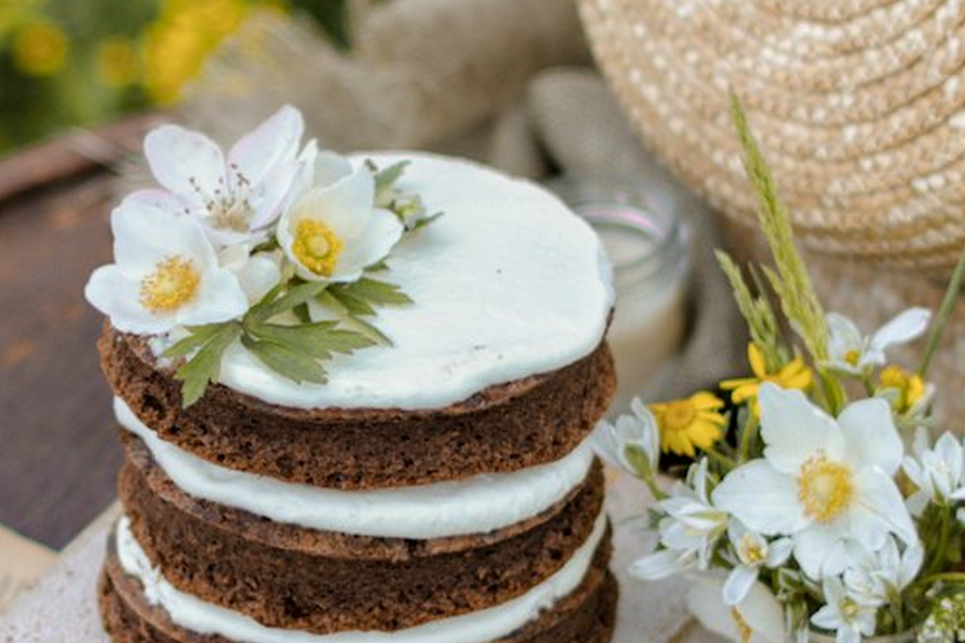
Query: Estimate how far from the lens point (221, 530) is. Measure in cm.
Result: Roughly 95.9 centimetres from the viewpoint.
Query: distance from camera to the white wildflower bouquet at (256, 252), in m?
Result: Roughly 0.936 metres from the viewpoint.
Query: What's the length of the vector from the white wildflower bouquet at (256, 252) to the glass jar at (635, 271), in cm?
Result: About 19.7 centimetres, straight-line.
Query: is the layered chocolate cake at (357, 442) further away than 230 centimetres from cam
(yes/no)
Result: no
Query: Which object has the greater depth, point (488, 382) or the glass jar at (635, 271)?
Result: I'd go with the glass jar at (635, 271).
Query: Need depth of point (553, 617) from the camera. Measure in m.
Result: About 0.984 metres from the camera.
